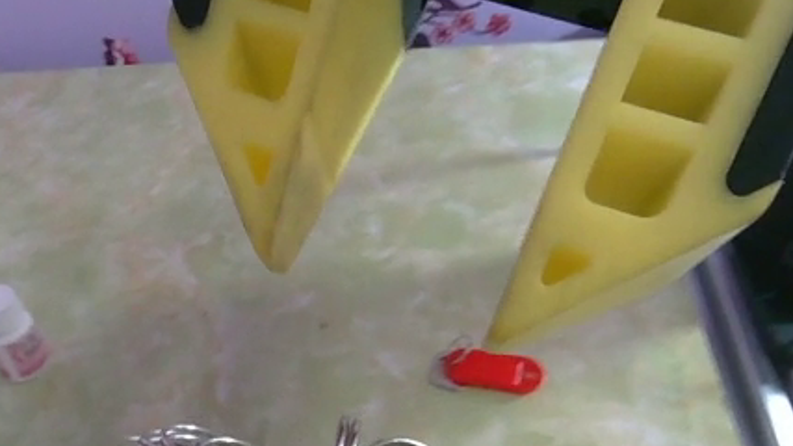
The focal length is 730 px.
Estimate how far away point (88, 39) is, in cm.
74.7
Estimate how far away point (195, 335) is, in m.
0.42
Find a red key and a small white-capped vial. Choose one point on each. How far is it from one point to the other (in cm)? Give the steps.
Red key: pixel (491, 372), depth ≈ 36.1 cm
Small white-capped vial: pixel (6, 333), depth ≈ 38.4 cm
Difference across the image ≈ 25.1 cm
Depth difference = 38.4 - 36.1 = 2.3 cm
Total distance = √(difference across the image² + depth difference²) = √(25.1² + 2.3²) = 25.2 cm
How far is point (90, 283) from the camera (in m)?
0.46
